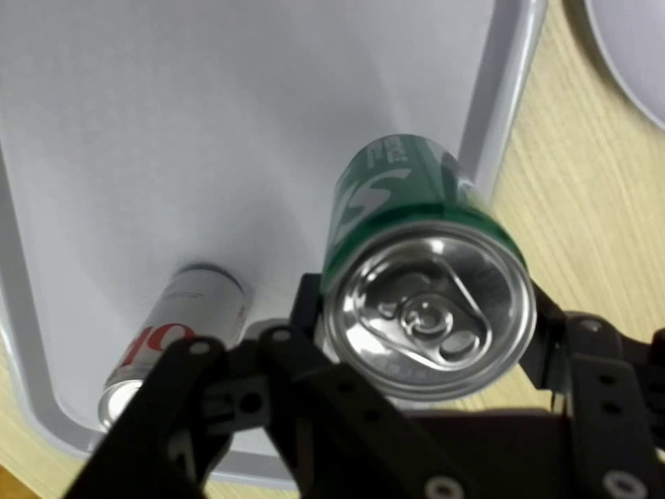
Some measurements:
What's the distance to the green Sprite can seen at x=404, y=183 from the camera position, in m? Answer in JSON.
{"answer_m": 0.151}
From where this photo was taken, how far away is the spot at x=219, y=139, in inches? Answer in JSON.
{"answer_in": 11.2}
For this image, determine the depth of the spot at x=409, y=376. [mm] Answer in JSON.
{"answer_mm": 144}
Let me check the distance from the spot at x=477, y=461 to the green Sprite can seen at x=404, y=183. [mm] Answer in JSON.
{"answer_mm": 87}
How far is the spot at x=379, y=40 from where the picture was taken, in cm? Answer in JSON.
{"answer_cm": 25.4}
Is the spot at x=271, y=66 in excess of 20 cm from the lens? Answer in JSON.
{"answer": true}
